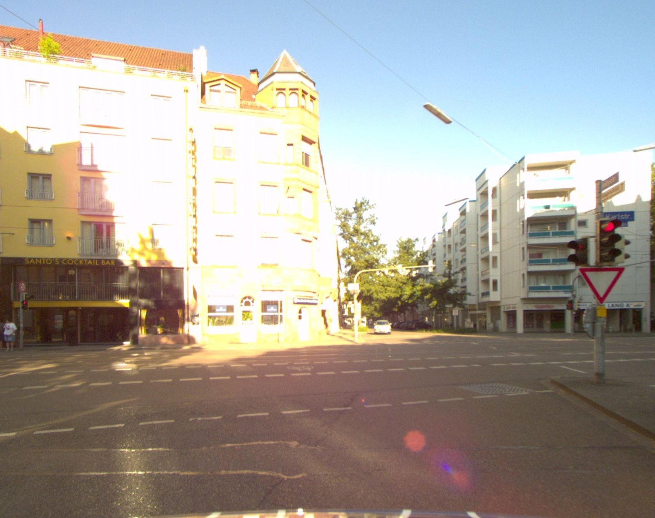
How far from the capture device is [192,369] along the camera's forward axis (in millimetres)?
10818

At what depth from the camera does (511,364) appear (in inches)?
498

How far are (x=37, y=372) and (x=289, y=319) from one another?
16.5 m

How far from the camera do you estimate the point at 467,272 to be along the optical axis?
59.5m

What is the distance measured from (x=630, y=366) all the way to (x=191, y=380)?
13544 millimetres

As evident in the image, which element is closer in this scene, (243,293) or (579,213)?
(243,293)

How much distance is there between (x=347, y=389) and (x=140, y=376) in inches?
232

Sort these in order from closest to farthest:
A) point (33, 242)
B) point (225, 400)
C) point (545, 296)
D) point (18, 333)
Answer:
point (225, 400) < point (18, 333) < point (33, 242) < point (545, 296)

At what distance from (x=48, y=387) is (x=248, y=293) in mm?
16504

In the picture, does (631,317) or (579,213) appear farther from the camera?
(631,317)

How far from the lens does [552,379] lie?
9608 millimetres

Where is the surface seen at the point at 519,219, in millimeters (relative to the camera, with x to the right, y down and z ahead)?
(19941, -3732, 43426)

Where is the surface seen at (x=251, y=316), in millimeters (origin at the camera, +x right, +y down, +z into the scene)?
(-5319, 3955, 24806)

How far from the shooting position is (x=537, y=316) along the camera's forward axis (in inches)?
1808

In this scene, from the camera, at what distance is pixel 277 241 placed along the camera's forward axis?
2568 centimetres

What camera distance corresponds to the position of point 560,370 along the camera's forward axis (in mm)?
11266

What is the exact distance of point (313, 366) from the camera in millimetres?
11716

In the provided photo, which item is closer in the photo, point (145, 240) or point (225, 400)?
point (225, 400)

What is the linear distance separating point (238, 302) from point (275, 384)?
1610 cm

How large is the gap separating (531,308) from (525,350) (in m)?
26.4

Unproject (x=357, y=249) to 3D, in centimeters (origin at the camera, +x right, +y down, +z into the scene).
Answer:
(451, -137, 6417)

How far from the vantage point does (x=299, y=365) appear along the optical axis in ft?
40.4

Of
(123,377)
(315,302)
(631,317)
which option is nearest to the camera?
(123,377)
